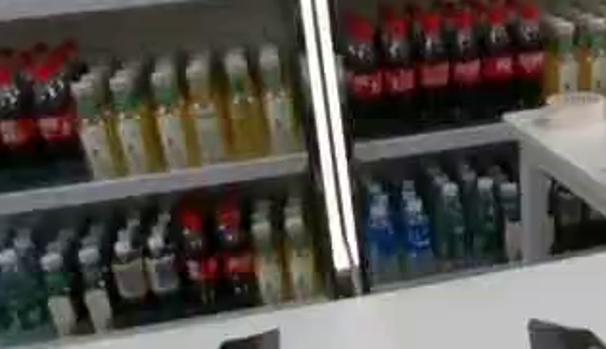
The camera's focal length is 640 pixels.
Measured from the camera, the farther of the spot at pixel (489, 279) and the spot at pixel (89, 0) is the spot at pixel (89, 0).
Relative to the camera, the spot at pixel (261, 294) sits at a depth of 4.5 feet.
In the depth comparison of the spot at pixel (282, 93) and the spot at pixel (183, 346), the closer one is the spot at pixel (183, 346).
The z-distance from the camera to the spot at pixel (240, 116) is 4.3 feet.
